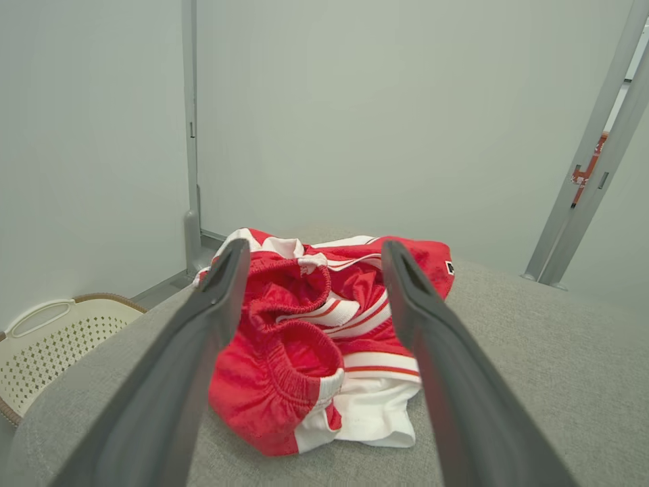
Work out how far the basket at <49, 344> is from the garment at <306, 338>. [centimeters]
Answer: Close to 59.5 centimeters.
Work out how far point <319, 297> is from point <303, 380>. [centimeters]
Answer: Close to 7.0 centimeters.
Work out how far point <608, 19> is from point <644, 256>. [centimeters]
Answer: Close to 46.3 centimeters.
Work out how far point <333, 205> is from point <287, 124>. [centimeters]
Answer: Close to 25.1 centimeters.
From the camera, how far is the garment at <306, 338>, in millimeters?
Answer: The camera is 237 millimeters from the garment at <306, 338>.
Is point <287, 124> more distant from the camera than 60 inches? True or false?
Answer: False
